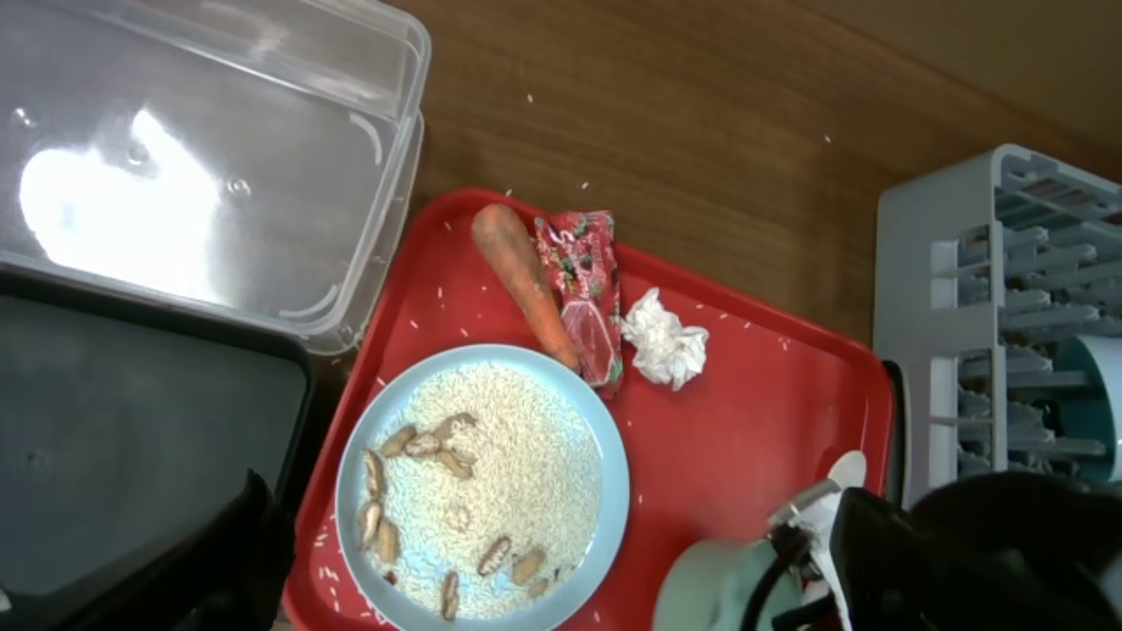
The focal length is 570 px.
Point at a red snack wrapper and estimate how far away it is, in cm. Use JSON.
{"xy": [574, 235], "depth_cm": 39.9}
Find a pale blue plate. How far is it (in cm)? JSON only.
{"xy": [563, 602], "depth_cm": 36.5}
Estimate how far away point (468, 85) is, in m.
0.422
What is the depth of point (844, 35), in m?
0.543
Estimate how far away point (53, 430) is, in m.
0.308
